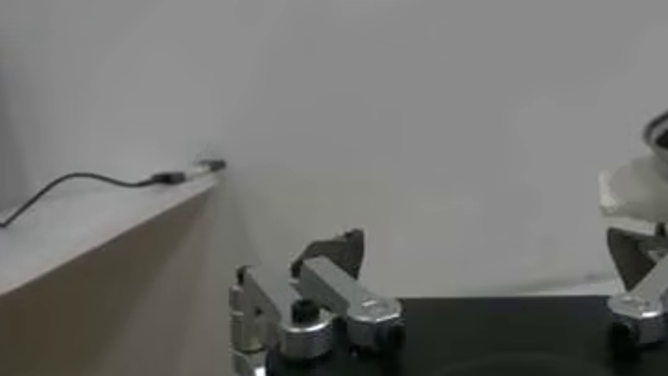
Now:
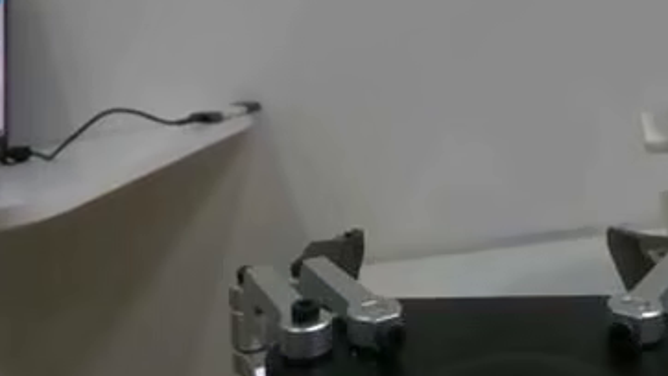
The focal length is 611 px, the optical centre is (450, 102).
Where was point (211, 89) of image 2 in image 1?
[169, 148]
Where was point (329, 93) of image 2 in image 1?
[295, 149]
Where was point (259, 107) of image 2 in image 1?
[223, 166]
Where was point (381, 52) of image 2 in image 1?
[346, 108]
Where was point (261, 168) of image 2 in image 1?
[226, 227]
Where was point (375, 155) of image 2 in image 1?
[342, 211]
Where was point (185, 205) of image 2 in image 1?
[147, 267]
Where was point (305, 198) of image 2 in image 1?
[272, 256]
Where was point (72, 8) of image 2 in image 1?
[32, 68]
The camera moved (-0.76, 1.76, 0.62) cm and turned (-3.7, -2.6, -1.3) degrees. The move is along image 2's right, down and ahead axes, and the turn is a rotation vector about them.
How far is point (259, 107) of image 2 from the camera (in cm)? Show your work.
Same point in image 1: (223, 166)
Lens distortion: small
Without the rotation = (223, 166) rotated by (3.7, 2.6, 1.3) degrees = (254, 121)
Shift in y = 121 - 107 = 14 px
Pixels from centre = 121 - 102 = 19 px
Depth = (focal length * move down - pixels from centre * move ahead) / shift = (611 * 1.76 - 19 * 0.62) / 14 = (1075.36 - 11.78) / 14 = 1063.58 / 14 = 76.0 cm
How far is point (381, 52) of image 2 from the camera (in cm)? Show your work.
Same point in image 1: (346, 108)
Lens distortion: small
Without the rotation = (346, 108) rotated by (3.7, 2.6, 1.3) degrees = (375, 67)
Shift in y = 67 - 52 = 15 px
Pixels from centre = 67 - 102 = -35 px
Depth = (focal length * move down - pixels from centre * move ahead) / shift = (611 * 1.76 - (-35) * 0.62) / 15 = (1075.36 - (-21.7)) / 15 = 1097.06 / 15 = 73.1 cm
